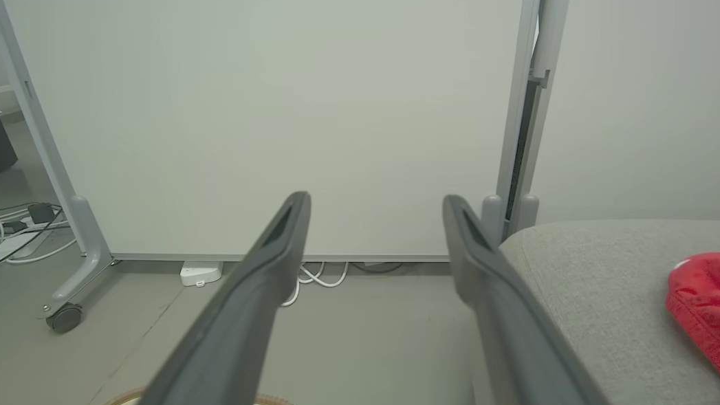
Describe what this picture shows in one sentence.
Two gray gripper fingers point toward a white board on a wheeled frame, with cables on the floor behind it and a red fabric-like item on a gray padded surface at the right.
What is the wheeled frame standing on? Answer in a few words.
A plain gray floor
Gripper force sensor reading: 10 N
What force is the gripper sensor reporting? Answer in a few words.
10 N
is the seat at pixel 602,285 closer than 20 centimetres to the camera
nope
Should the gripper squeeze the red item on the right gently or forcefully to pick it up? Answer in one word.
Gently
